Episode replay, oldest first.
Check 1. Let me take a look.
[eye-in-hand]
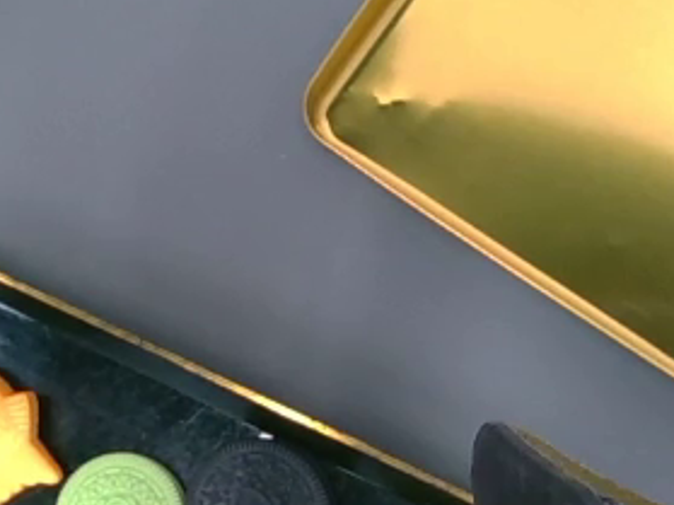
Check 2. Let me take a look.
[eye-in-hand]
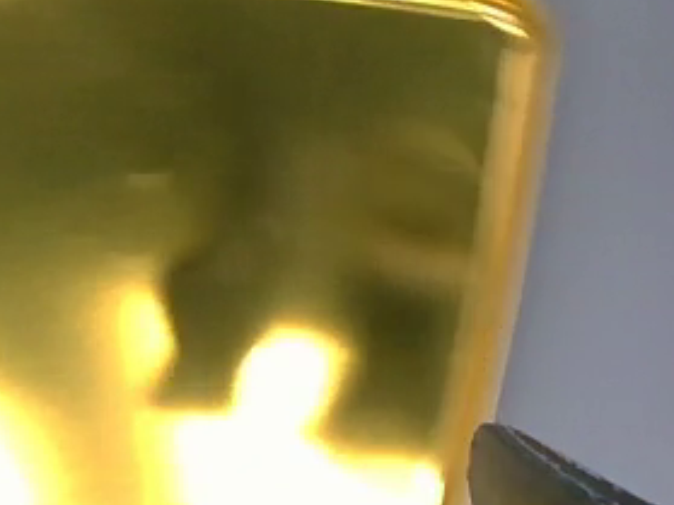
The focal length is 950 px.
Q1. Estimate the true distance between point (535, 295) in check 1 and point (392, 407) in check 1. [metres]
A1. About 0.057 m.

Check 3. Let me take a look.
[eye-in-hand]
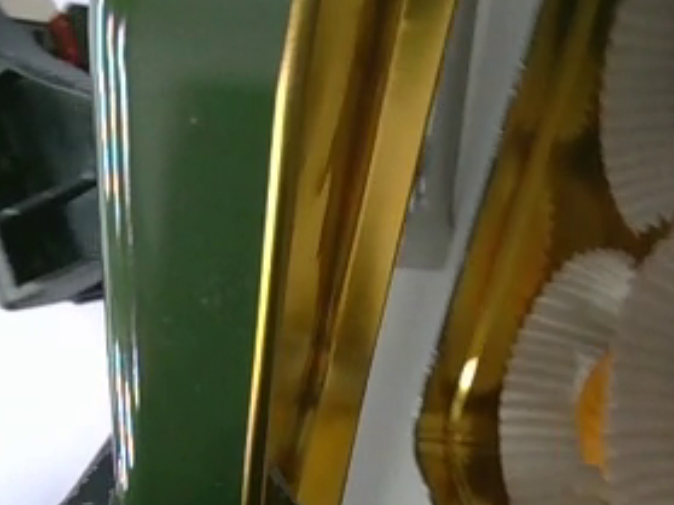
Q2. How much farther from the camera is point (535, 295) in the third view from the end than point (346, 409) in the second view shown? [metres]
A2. 0.072 m.

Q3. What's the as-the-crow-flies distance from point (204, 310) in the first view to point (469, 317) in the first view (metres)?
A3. About 0.087 m.

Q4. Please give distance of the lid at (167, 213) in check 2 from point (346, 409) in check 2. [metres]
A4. About 0.066 m.

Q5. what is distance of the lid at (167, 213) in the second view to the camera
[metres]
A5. About 0.235 m.

